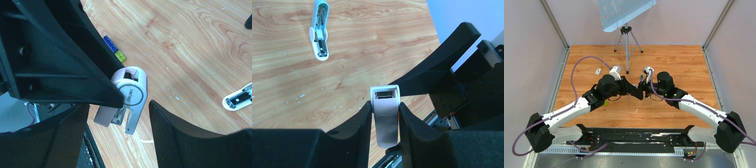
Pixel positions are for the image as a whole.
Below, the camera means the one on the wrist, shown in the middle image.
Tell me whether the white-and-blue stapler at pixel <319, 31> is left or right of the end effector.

left

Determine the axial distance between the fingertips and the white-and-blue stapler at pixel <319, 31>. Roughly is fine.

19 centimeters

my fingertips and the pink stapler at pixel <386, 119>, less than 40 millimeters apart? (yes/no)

yes

